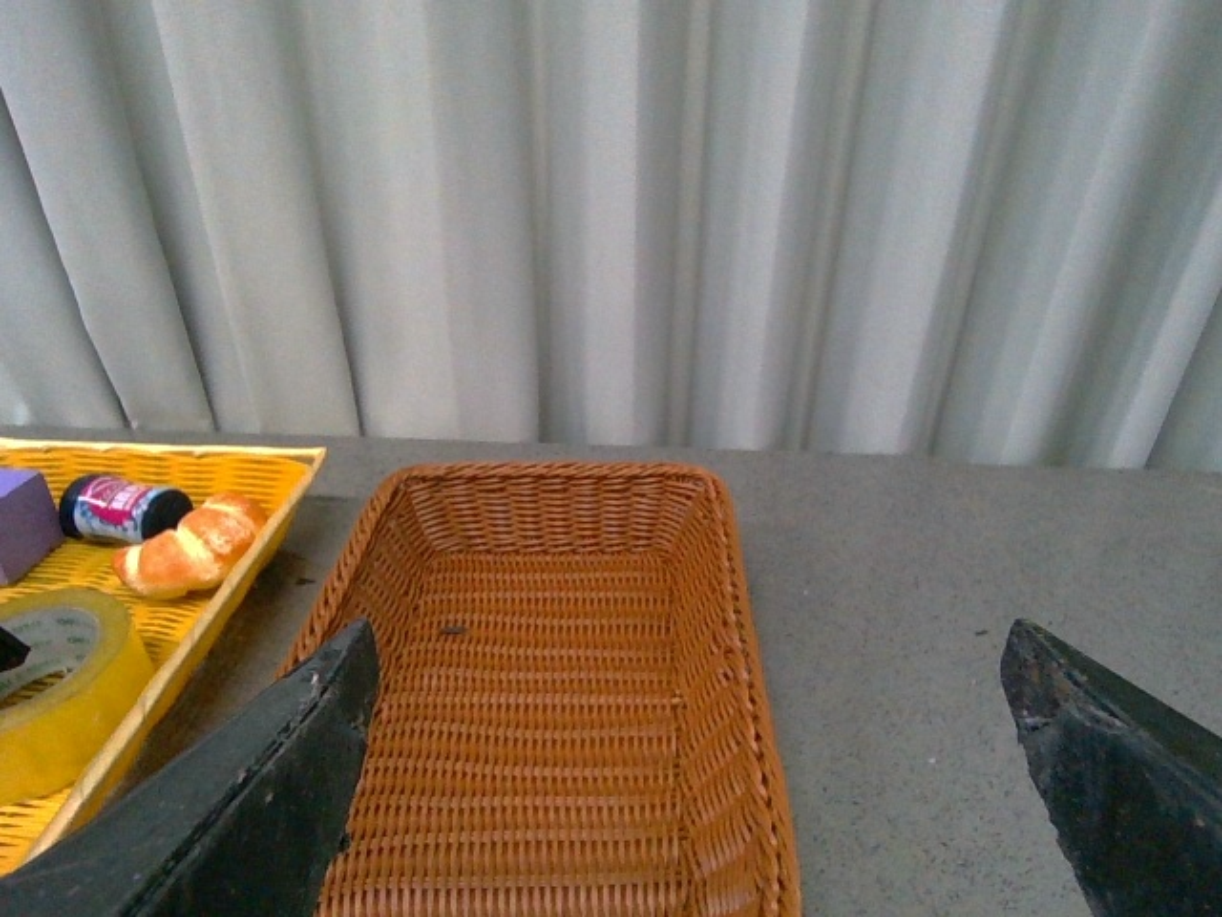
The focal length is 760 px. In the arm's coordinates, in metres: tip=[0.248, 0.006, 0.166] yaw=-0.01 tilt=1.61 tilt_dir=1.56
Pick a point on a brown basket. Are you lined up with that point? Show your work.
Brown basket: pixel (575, 759)
Going straight down, the gripper lands: below the picture
Offset right in the picture ≈ -0.032 m
Offset up in the picture ≈ 0.205 m
Picture right, in the arm's axes = (cos(yaw), sin(yaw)) = (cos(-0.01), sin(-0.01)) = (1.000, -0.010)
Picture up, in the arm's axes = (-sin(yaw), cos(yaw)) = (0.010, 1.000)
Move = offset right × picture right + offset up × picture up = -0.032 × (1.000, -0.010) + 0.205 × (0.010, 1.000) = (-0.030, 0.205) m
Goal = tip + move = (0.248, 0.006) + (-0.030, 0.205) = (0.218, 0.211) m
Length of the move = √((-0.030)² + 0.205²) = 0.207 m
Lined up (within 0.02 m)? 0.207 ≥ 0.02, so no
